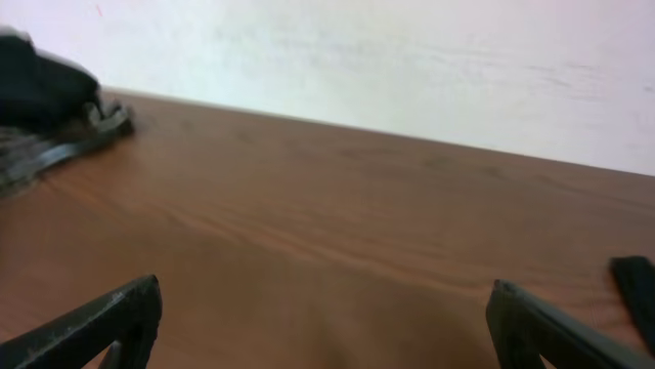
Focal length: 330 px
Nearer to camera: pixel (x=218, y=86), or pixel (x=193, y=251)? Pixel (x=193, y=251).
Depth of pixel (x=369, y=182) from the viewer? ~0.470 meters.
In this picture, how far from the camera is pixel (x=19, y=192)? ~0.417 meters.
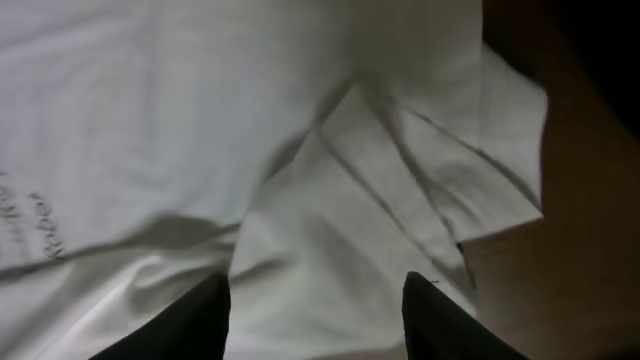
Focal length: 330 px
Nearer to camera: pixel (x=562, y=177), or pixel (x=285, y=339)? Pixel (x=562, y=177).
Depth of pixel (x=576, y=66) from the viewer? ~0.124 meters.
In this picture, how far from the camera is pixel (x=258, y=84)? ~0.155 meters.
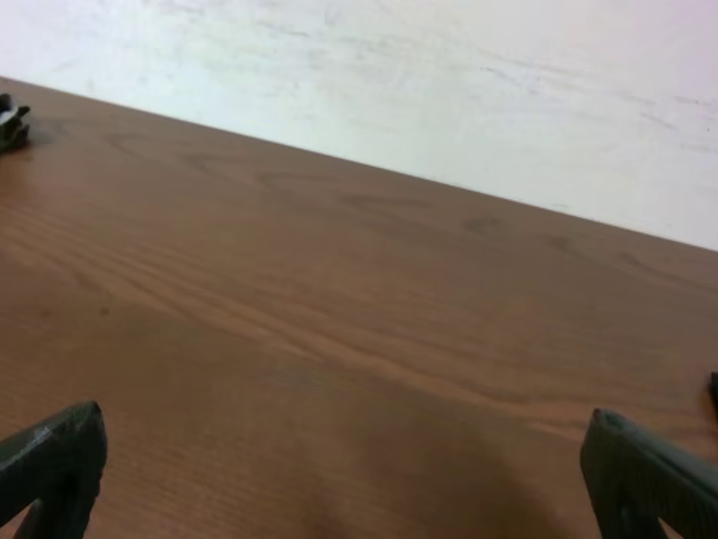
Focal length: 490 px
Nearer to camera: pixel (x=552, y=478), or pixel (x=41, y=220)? Pixel (x=552, y=478).
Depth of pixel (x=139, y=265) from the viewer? ~0.387 meters.
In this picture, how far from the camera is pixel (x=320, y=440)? ~0.282 meters.
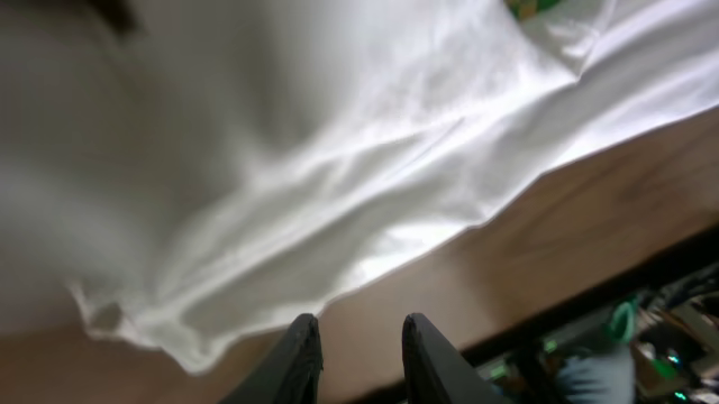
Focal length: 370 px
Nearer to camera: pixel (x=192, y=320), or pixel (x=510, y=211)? Pixel (x=192, y=320).
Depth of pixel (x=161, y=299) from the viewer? ~0.179 meters.
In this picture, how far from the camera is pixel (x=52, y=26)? ~0.097 meters.
